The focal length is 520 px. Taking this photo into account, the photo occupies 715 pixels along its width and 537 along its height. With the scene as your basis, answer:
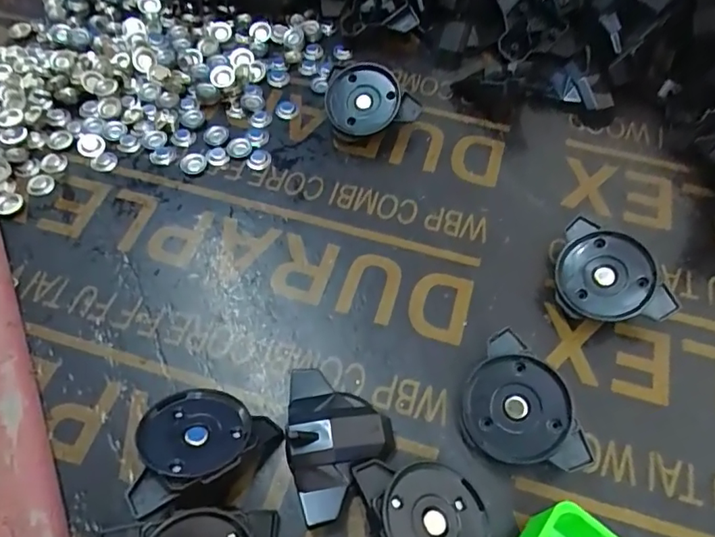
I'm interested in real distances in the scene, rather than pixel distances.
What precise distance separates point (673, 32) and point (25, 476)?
0.41 m

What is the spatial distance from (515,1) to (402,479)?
299mm

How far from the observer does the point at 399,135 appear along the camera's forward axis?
303mm

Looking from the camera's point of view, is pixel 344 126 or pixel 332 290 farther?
pixel 344 126

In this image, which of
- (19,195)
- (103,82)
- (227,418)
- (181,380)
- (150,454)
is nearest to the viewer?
(150,454)

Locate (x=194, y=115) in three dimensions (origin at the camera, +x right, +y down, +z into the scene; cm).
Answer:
(-9.7, -9.2, 31.1)

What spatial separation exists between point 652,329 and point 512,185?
0.335ft

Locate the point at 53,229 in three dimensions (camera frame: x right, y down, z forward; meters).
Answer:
(-0.160, -0.020, 0.274)

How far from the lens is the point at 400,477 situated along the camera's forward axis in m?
0.20

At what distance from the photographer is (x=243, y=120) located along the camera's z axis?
0.31 metres

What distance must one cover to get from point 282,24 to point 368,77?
3.57 inches

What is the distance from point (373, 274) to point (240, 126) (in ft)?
0.41

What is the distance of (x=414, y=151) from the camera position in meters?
0.30

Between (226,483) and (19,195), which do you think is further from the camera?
(19,195)

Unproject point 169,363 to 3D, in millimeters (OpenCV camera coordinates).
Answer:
(-87, 44, 240)

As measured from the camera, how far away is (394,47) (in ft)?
1.10

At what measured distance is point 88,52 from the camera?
33.2 centimetres

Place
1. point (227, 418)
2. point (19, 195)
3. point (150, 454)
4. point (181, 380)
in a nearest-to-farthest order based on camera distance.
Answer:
point (150, 454) < point (227, 418) < point (181, 380) < point (19, 195)

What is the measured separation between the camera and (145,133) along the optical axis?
12.02 inches

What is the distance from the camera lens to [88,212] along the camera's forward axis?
280 mm

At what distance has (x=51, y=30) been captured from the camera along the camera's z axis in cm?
34.7

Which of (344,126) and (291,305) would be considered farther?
(344,126)

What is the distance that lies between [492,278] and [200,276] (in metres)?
0.15
